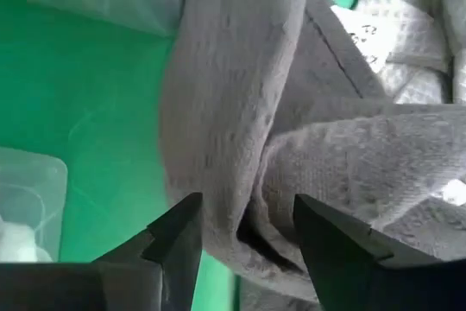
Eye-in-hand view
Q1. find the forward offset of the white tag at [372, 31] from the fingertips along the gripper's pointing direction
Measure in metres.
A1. Something like 0.115 m.

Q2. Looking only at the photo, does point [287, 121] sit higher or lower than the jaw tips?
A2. In the photo, point [287, 121] appears higher than the jaw tips.

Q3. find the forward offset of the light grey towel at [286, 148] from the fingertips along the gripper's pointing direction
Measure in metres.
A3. Something like 0.025 m.

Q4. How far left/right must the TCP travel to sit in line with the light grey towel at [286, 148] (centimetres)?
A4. Looks like 1.8 cm right.

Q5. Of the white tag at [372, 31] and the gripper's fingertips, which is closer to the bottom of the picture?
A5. The gripper's fingertips are nearer the bottom of the picture than the white tag at [372, 31].

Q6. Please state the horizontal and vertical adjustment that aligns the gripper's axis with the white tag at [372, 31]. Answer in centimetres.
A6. It's 9.2 cm right and 6.9 cm up.

